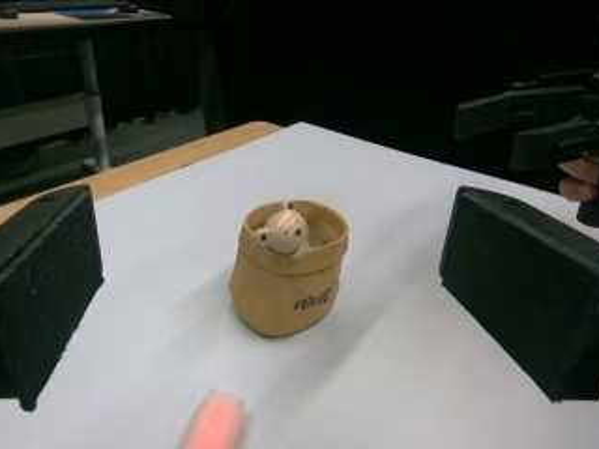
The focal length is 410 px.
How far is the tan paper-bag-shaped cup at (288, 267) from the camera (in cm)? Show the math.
True size ≈ 7.5 cm
Opposite edges: (237, 257), (337, 278)
Size in pixels = sqrt((337 - 237)^2 + (278 - 257)^2) = 102 px
Depth = focal length * true size / size in pixels = 410 * 7.5 / 102 = 30.1 cm
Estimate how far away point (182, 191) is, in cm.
49.4
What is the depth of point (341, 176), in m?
0.545
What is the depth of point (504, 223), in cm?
7.9
